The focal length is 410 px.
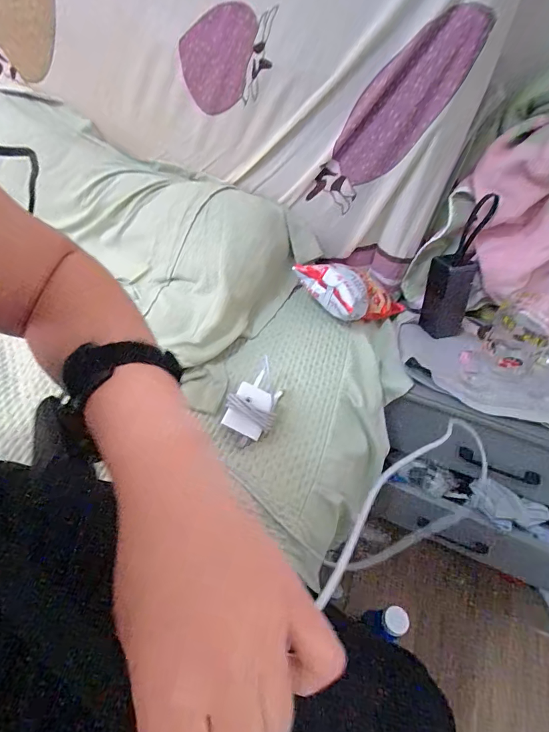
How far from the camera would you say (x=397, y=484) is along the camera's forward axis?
75.1cm

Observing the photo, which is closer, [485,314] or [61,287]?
[61,287]

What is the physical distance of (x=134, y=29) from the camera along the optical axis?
59.3cm

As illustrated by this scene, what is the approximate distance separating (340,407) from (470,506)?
336mm

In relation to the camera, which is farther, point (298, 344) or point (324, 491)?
point (298, 344)

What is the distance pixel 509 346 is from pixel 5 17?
94.5cm

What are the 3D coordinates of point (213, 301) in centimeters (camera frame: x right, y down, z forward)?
(-9.3, -9.8, 61.8)

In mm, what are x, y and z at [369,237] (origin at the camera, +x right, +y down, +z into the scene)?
(162, -220, 697)

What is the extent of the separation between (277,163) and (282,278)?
0.188 metres

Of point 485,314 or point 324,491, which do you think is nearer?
point 324,491

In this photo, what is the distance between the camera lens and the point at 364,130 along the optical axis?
1.888ft

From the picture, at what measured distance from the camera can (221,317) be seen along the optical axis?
0.618m

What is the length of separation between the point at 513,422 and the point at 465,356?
12.1 cm

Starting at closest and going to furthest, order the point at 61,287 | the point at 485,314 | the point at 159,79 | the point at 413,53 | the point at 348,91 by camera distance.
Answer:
the point at 61,287 → the point at 413,53 → the point at 348,91 → the point at 159,79 → the point at 485,314

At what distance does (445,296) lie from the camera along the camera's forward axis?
2.285 feet

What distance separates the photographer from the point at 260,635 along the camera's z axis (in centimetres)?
18.4

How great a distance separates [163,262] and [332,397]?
33.1cm

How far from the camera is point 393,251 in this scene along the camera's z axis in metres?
0.698

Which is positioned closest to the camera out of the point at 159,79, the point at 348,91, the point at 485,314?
the point at 348,91

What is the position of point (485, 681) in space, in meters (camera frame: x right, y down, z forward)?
(0.415, 0.622, 0.802)

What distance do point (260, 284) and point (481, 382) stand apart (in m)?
0.376

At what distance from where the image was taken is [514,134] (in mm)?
576

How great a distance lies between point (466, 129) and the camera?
583mm
